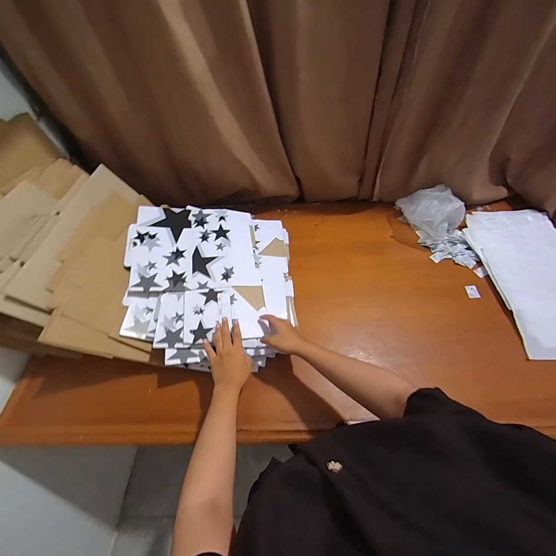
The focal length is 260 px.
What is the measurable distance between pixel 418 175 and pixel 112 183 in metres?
0.919

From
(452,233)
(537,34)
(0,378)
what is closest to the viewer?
(537,34)

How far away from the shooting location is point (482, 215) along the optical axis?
2.786ft

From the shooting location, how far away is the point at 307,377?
0.633 meters

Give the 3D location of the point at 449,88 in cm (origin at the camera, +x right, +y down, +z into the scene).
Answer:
(41.6, -45.8, 63.4)

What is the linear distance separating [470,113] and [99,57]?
901 millimetres

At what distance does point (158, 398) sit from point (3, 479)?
426 mm

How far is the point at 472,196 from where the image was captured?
3.055 feet

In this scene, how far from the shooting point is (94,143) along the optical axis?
776 millimetres

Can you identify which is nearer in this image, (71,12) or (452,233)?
(71,12)

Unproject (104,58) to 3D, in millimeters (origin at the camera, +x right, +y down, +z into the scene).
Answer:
(-395, -502, 598)

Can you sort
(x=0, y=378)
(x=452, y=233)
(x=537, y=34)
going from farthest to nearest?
1. (x=452, y=233)
2. (x=0, y=378)
3. (x=537, y=34)

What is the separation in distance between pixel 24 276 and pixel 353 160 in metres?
0.880

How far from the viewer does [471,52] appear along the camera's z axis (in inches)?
22.60

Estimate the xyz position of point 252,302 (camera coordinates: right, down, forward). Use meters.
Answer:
(-0.068, 0.065, 0.689)

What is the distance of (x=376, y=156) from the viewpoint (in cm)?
78.4

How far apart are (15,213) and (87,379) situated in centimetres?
41.5

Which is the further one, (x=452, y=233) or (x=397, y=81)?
(x=452, y=233)

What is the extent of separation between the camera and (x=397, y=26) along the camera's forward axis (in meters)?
0.544

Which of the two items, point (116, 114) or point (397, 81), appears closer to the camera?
point (397, 81)

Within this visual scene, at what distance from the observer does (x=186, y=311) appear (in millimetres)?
641

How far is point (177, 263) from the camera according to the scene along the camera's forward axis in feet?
2.306

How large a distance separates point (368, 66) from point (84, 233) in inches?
30.67
